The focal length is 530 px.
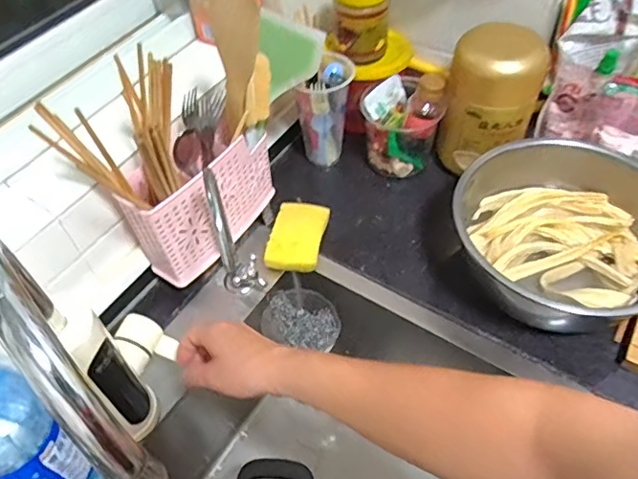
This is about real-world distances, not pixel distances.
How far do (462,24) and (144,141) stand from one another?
0.463 metres

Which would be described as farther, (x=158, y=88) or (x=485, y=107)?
(x=485, y=107)

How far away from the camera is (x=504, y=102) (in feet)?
2.116

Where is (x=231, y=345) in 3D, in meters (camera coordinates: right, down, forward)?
(-0.077, 0.093, 0.465)

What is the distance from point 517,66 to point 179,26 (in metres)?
0.426

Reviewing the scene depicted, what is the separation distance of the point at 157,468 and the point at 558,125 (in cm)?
65.6

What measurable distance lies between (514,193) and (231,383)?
435mm

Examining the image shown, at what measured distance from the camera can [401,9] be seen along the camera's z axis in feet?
2.526

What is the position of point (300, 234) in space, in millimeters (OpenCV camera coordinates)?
(-24, -7, 678)

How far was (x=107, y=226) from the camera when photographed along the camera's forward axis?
1.965 feet

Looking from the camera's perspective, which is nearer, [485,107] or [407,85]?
[485,107]

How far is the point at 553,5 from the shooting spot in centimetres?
67.7

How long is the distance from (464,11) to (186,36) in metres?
0.372

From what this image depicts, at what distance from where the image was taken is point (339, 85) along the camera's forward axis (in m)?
0.679

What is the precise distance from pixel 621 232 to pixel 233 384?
48.7 cm

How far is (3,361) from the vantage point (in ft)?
1.467

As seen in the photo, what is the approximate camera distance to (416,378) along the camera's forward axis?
1.180 feet

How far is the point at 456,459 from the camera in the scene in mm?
347

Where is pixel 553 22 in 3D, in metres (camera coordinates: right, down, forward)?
(0.300, -0.278, 0.696)

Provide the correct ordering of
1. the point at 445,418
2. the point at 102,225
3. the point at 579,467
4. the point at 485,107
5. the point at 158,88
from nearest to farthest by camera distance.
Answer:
the point at 579,467
the point at 445,418
the point at 158,88
the point at 102,225
the point at 485,107

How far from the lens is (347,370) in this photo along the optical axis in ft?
1.286

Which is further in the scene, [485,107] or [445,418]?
[485,107]

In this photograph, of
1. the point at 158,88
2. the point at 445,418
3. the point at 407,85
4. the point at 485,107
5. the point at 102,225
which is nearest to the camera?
the point at 445,418
